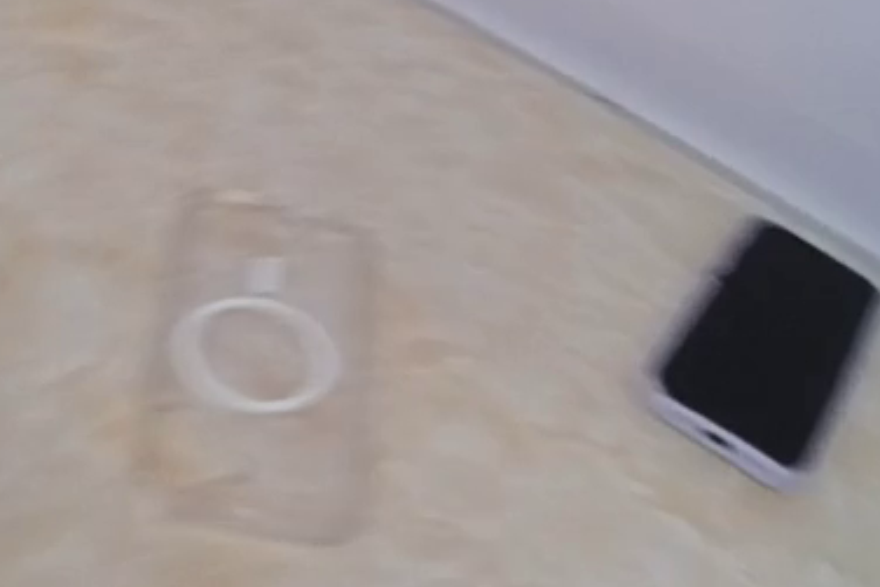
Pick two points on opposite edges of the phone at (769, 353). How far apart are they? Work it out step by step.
Real span ≈ 7.1 cm
Opposite edges: (691, 306), (841, 396)
Apparent span = √((841 − 691)² + (396 − 306)²) = 175 px
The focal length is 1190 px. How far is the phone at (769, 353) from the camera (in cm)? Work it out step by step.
Distance from the camera = focal length × real span ÷ apparent span = 1190 × 7.1 ÷ 175 = 48.3 cm
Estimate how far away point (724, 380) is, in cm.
44.3
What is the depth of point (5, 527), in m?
0.347
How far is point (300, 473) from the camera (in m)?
0.385
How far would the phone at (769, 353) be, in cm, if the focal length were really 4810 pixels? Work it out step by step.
Distance from the camera = focal length × real span ÷ apparent span = 4810 × 7.1 ÷ 175 = 195.1 cm
